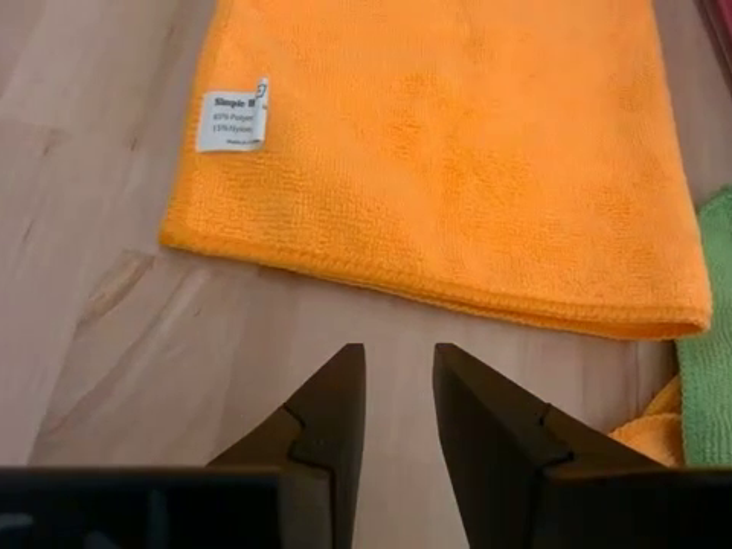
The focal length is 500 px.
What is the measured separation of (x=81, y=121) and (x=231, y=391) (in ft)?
0.331

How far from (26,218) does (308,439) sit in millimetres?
131

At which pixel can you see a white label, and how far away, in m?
(231, 118), 0.163 m

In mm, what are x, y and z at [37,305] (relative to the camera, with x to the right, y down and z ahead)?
(-94, 9, 139)

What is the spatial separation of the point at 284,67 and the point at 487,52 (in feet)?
0.282

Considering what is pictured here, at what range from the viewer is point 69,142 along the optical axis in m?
0.157

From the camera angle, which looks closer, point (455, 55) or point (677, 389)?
point (677, 389)

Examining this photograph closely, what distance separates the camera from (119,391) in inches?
5.42

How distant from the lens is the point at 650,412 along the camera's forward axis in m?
0.174

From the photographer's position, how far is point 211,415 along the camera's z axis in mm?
142

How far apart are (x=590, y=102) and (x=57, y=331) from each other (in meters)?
0.214

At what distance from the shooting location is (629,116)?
0.677 feet

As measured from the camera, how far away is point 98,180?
15.5cm

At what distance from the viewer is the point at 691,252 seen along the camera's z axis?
0.180m

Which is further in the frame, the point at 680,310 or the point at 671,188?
the point at 671,188

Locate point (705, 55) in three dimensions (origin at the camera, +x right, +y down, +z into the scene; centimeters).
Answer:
(17.2, -11.1, 25.1)

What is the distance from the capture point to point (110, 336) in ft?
0.465
